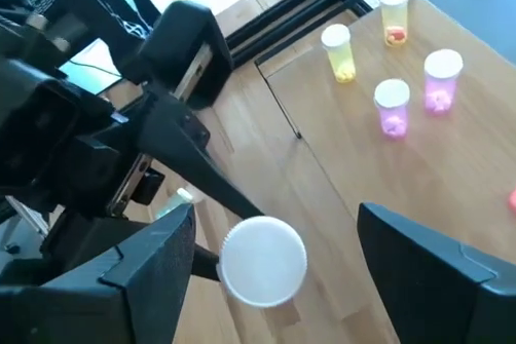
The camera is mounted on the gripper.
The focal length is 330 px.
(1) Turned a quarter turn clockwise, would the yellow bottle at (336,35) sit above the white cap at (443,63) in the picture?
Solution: yes
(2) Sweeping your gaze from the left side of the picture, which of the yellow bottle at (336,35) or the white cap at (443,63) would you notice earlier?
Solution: the yellow bottle
